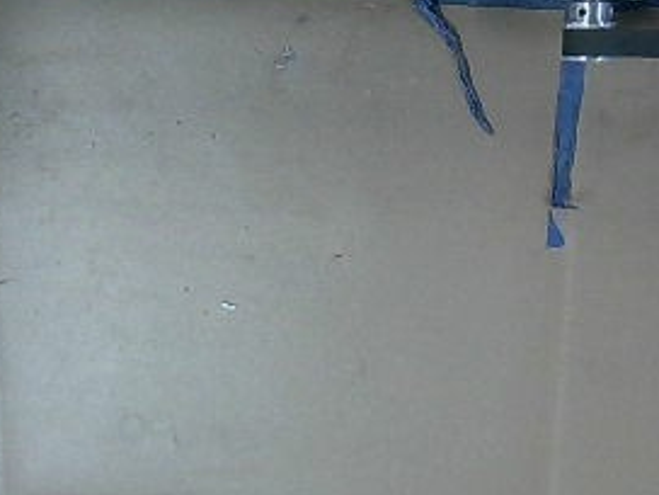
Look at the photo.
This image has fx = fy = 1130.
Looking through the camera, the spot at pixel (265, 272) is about 49.0 centimeters away.
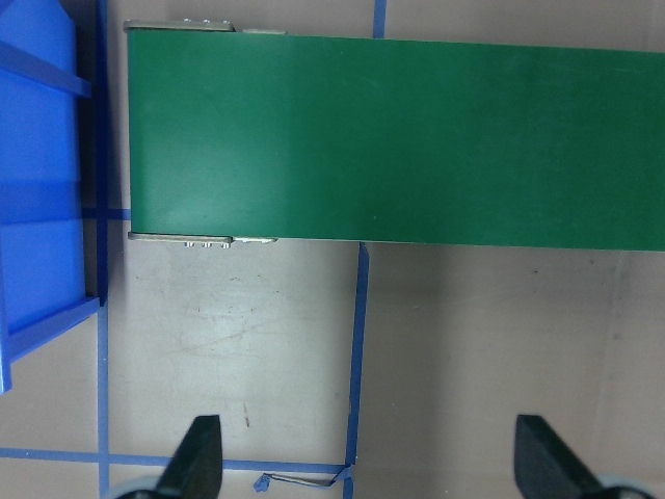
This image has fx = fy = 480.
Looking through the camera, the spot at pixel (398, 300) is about 45.2 centimeters away.
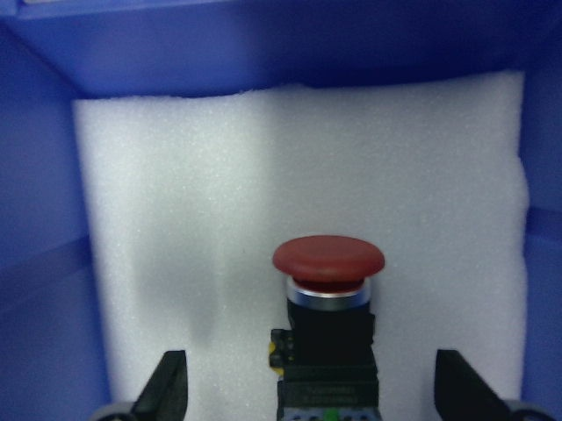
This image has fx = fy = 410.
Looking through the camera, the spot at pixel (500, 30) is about 13.4 centimeters away.
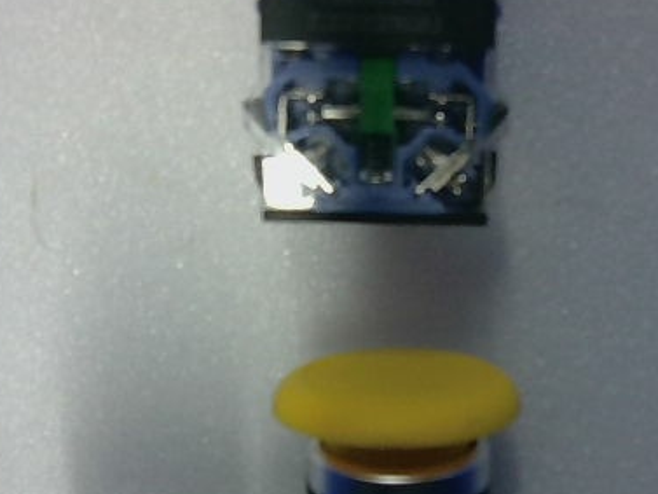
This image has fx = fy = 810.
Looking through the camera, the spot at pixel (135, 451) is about 15.2 centimeters away.
